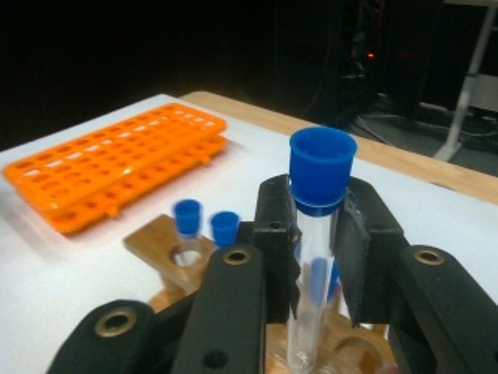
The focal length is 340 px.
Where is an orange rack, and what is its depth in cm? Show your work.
Location: (77, 181)
Edges: (28, 203), (224, 127)
Size in pixels = sqrt((224 - 28)^2 + (203 - 127)^2) = 210 px
Actual size ≈ 23.6 cm
Distance from the camera = focal length * actual size / size in pixels = 340 * 23.6 / 210 = 38.2 cm
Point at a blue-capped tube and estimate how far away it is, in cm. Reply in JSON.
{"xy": [322, 145], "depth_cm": 7.3}
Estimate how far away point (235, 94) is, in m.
1.76
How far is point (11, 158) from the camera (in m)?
0.49
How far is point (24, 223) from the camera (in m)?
0.37
